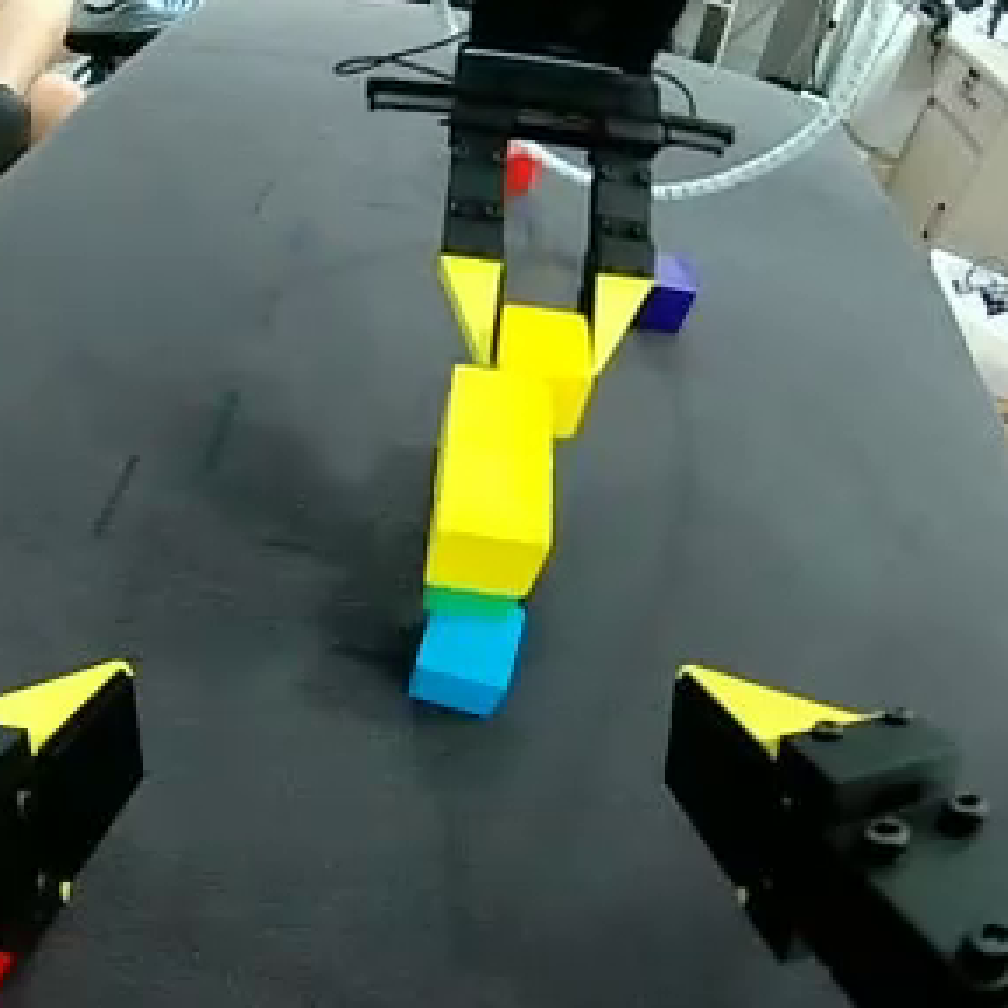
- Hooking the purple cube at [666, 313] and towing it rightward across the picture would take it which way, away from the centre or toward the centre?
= away from the centre
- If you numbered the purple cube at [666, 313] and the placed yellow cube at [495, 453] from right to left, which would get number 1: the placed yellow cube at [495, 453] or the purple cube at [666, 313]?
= the purple cube
